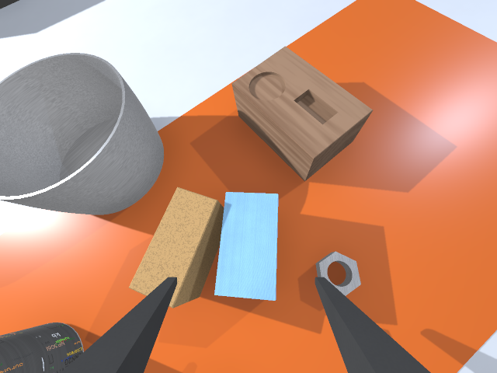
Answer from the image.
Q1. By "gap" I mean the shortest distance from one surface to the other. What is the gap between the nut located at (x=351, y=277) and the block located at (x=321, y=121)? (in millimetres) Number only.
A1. 77

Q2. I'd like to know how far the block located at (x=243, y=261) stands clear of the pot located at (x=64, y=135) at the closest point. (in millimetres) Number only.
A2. 95

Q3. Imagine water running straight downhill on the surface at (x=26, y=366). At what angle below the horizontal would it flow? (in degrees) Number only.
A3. 90

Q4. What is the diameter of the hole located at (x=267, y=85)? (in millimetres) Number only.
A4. 37

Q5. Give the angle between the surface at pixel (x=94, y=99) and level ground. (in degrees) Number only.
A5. 83

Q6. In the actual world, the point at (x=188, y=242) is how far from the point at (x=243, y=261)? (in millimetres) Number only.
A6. 44

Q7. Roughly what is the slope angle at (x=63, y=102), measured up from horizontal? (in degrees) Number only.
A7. 85

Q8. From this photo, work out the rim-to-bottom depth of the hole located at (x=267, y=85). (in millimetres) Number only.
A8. 3

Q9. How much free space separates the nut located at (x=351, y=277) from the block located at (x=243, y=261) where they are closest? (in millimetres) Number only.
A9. 38

